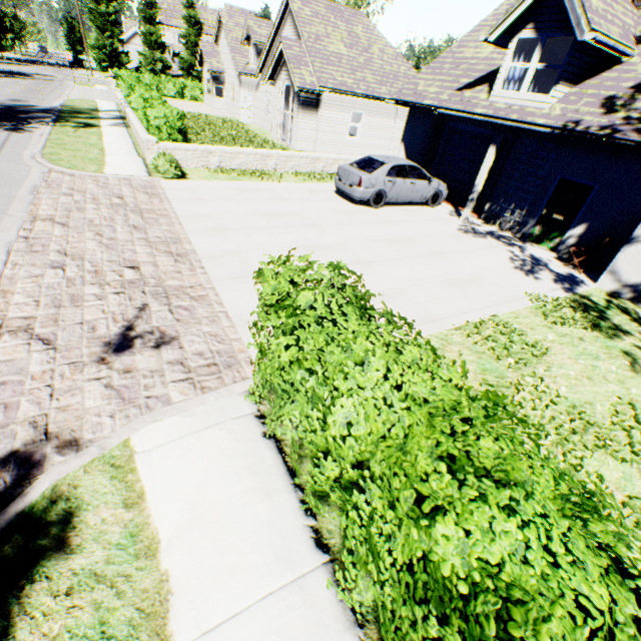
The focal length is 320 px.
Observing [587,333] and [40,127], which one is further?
[40,127]

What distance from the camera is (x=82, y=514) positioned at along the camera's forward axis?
277 cm

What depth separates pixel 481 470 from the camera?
6.36 ft

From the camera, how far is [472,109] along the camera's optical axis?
1107 cm

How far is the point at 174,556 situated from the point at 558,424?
5.02 metres

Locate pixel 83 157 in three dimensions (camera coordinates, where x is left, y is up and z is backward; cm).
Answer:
(856, 588, -1158)

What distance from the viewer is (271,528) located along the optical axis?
2.90 meters

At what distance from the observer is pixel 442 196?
529 inches

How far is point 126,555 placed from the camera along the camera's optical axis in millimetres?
2588

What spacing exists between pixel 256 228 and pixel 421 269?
4525mm

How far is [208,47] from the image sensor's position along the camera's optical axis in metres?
31.8

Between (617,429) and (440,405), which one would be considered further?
(617,429)

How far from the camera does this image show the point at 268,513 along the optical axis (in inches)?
118

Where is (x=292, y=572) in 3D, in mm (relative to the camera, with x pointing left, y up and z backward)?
(228, -2089, -2658)

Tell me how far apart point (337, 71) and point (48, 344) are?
21.4m

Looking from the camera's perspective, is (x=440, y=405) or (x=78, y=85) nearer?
(x=440, y=405)

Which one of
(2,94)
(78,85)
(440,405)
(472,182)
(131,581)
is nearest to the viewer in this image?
(440,405)

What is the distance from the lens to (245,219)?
363 inches

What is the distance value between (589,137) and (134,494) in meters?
12.0

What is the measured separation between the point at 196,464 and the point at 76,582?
1.15 meters

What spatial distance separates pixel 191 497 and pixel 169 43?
81.2 metres

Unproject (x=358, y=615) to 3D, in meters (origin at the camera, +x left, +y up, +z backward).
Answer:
(-0.28, -2.19, -2.38)

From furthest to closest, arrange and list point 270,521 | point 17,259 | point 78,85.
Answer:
point 78,85 > point 17,259 > point 270,521
